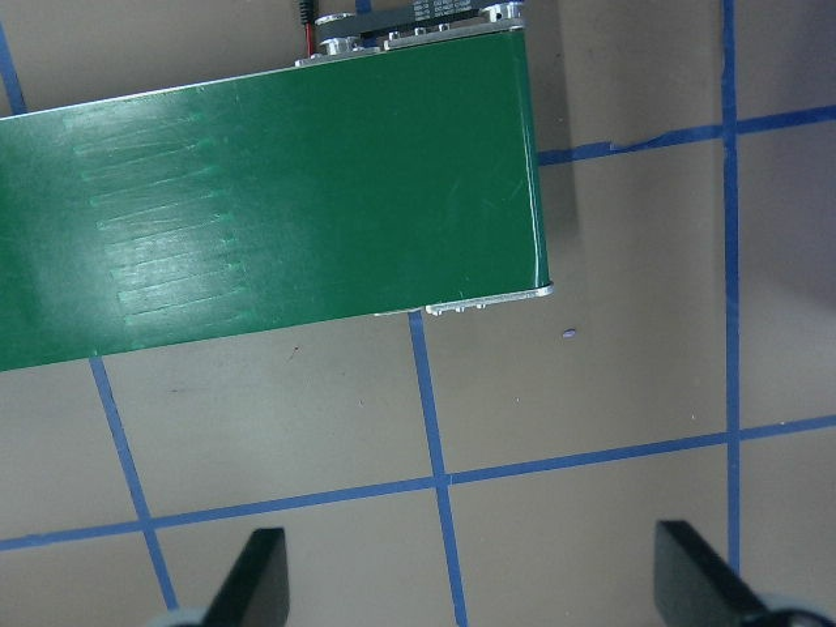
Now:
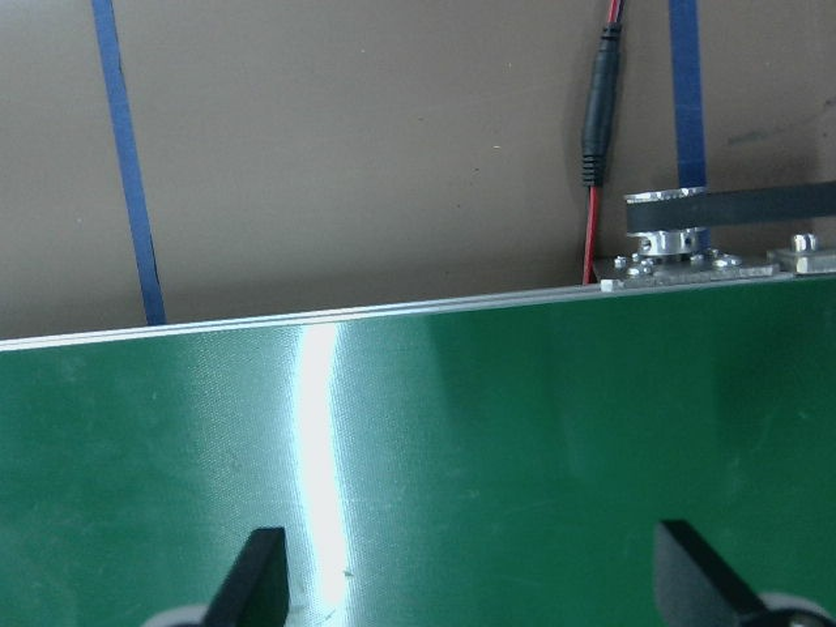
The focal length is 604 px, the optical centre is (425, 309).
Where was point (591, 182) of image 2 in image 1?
[305, 20]
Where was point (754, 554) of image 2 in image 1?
[388, 207]
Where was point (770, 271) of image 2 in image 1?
[374, 50]
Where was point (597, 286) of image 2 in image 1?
[294, 64]
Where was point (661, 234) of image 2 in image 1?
[335, 41]
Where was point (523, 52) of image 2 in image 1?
out of view
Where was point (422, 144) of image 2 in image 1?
out of view
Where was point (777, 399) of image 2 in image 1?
[387, 120]
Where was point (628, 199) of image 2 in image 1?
[315, 22]
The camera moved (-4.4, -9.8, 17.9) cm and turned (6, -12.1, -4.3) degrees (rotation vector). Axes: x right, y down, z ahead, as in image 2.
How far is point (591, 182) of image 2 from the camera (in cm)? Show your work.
In image 1: (305, 20)
Lens distortion: small
Without the rotation = (305, 20) rotated by (-6, 12.1, 4.3) degrees = (455, 95)
Parallax in x = 455 - 591 = -136 px
Pixels from centre = 455 - 425 = 30 px
Depth = (focal length · move right - pixels from centre · move ahead) / parallax = (604 · (-4.4) - 30 · 17.9) / (-136) = (-2657.6 - 537) / (-136) = -3194.6 / (-136) = 23.5 cm
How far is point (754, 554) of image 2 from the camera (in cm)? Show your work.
In image 1: (388, 207)
Lens distortion: small
Without the rotation = (388, 207) rotated by (-6, 12.1, 4.3) degrees = (521, 273)
Parallax in y = 273 - 554 = -281 px
Pixels from centre = 273 - 309 = -36 px
Depth = (focal length · move down - pixels from centre · move ahead) / parallax = (604 · (-9.8) - (-36) · 17.9) / (-281) = (-5919.2 - (-644.4)) / (-281) = -5274.8 / (-281) = 18.8 cm
